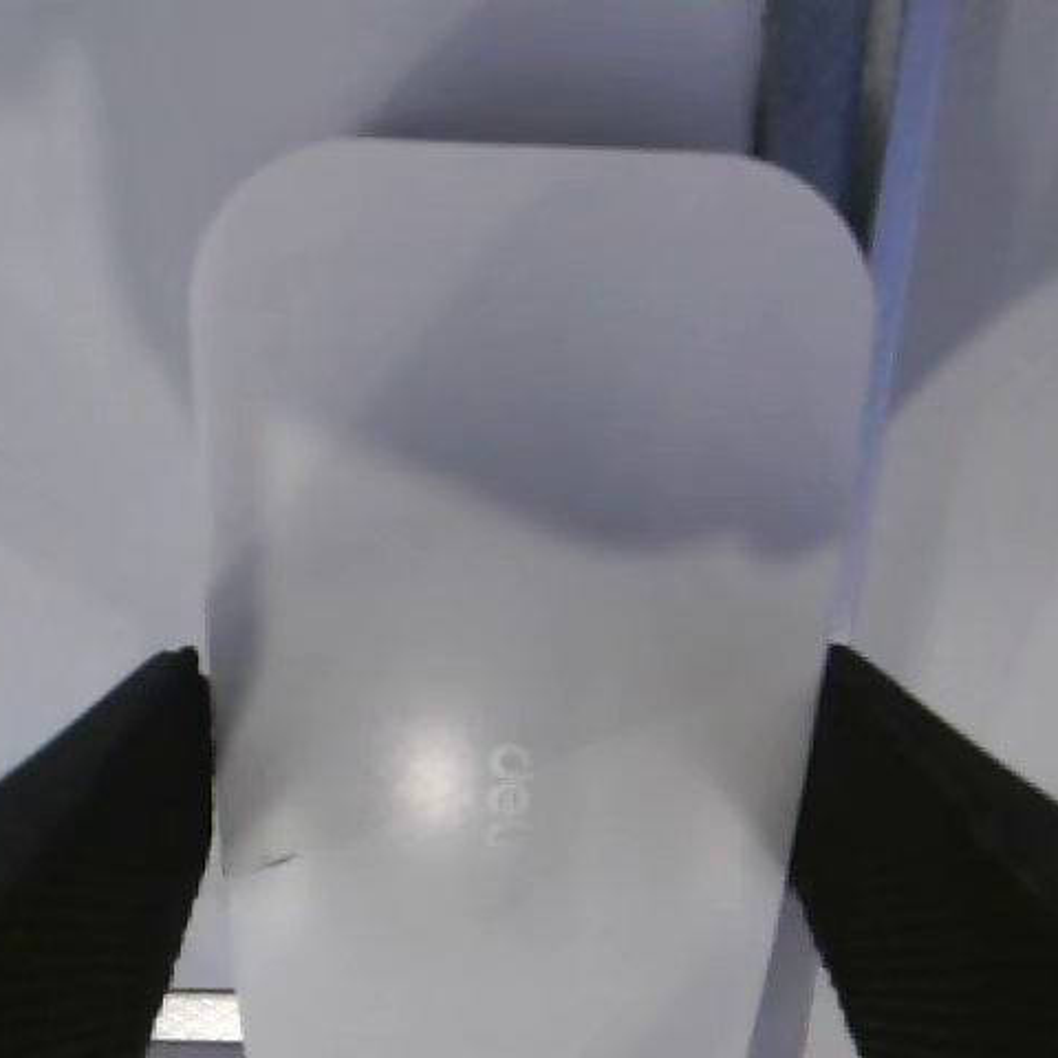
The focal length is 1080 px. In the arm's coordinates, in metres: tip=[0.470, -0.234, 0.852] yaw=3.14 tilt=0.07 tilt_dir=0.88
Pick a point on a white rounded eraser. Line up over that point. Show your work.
White rounded eraser: at (519, 596)
Where the gripper would land: (492, 715)
Gap right in the picture ≈ 0.002 m
Gap up in the picture ≈ 0.021 m
Picture right, in the arm's axes = (cos(yaw), sin(yaw)) = (cos(3.14), sin(3.14)) = (-1.000, 0.002)
Picture up, in the arm's axes = (-sin(yaw), cos(yaw)) = (-0.002, -1.000)
Move = gap right × picture right + gap up × picture up = 0.002 × (-1.000, 0.002) + 0.021 × (-0.002, -1.000) = (-0.002, -0.021) m
Goal = tip + move = (0.470, -0.234) + (-0.002, -0.021) = (0.468, -0.255) m
Distance to move = √((-0.002)² + (-0.021)²) = 0.021 m
Already lined up (within 0.02 m)? 0.021 ≥ 0.02, so no
